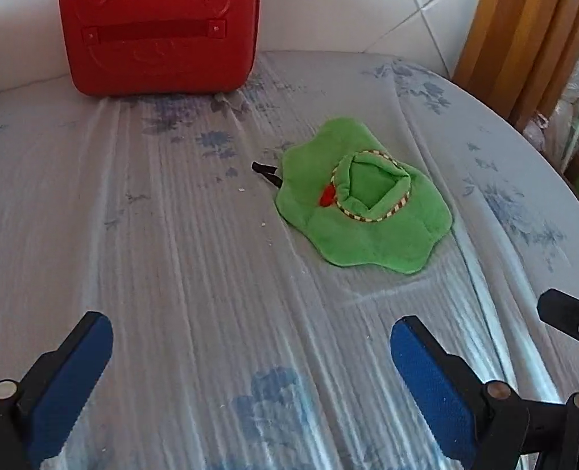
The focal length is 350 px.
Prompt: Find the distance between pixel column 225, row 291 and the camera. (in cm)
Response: 30.5 cm.

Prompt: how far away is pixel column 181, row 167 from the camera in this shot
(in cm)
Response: 39.3 cm.

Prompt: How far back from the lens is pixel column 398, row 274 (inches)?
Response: 13.6 in.

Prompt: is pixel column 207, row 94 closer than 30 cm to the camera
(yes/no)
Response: No.

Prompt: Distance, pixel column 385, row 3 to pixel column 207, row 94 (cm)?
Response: 46.8 cm.

